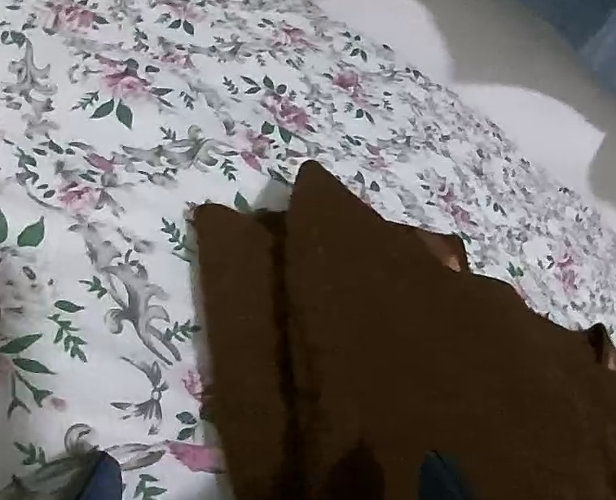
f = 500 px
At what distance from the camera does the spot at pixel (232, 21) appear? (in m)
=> 0.375 meters.
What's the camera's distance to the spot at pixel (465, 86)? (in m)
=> 0.643 meters.
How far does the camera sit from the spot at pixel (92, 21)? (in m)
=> 0.263 meters.
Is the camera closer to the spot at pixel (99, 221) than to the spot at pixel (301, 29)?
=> Yes.
